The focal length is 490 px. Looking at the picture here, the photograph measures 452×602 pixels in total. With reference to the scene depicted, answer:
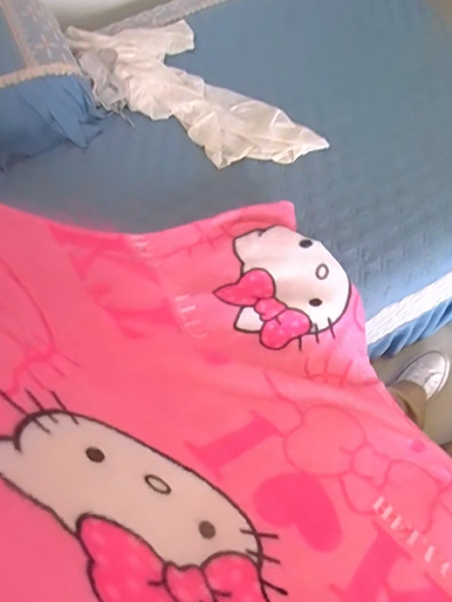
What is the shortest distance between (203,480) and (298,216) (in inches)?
21.23

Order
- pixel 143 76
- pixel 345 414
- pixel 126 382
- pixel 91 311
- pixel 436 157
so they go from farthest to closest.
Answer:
pixel 143 76 > pixel 436 157 > pixel 345 414 > pixel 91 311 > pixel 126 382

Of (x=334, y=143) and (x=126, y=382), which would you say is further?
(x=334, y=143)

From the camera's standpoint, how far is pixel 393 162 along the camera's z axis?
0.938m

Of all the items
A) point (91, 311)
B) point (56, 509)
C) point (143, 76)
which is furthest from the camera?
point (143, 76)

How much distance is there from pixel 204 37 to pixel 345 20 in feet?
1.145

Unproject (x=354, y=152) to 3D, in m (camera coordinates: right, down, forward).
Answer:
(0.257, -0.297, 0.968)

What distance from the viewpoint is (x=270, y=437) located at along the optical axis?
574 millimetres

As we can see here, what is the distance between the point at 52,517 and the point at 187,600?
0.353 feet

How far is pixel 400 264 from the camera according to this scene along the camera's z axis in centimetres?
84.0

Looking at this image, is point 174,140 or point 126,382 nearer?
point 126,382

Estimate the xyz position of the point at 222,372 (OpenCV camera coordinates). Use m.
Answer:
(-0.004, 0.095, 0.643)

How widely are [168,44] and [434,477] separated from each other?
3.373 feet

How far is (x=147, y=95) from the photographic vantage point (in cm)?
100.6

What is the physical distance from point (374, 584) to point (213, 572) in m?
0.193

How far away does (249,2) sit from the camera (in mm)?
1226

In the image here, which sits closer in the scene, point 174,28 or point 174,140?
point 174,140

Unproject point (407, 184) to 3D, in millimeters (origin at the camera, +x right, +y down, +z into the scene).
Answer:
(340, -217, 906)

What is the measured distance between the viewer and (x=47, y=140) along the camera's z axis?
99.3 cm

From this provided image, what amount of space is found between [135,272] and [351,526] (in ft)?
1.445

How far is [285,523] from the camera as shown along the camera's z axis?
0.473 meters

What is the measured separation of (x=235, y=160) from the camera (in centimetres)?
96.2

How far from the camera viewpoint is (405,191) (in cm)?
89.7
